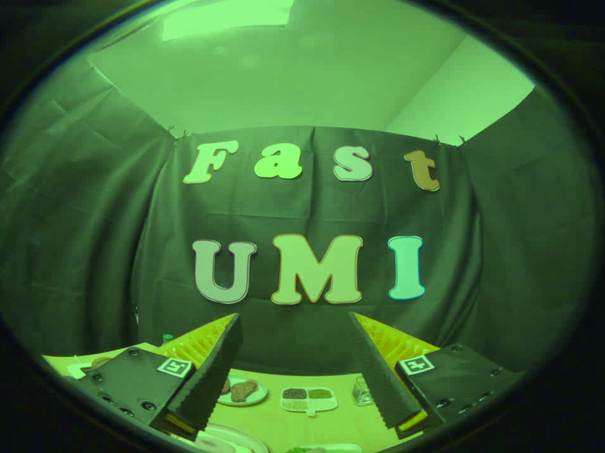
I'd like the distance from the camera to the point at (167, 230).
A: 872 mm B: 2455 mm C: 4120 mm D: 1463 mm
A
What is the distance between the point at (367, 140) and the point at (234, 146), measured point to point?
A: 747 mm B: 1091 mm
A
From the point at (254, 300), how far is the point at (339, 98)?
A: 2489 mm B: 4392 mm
A
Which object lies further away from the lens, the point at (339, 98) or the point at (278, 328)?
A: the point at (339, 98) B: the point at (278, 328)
A
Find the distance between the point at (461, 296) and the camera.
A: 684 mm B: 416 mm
A
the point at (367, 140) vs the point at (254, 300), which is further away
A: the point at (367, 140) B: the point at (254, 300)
A
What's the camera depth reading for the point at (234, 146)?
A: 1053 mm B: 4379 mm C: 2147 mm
A
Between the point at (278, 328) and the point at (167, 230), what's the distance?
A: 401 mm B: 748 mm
B
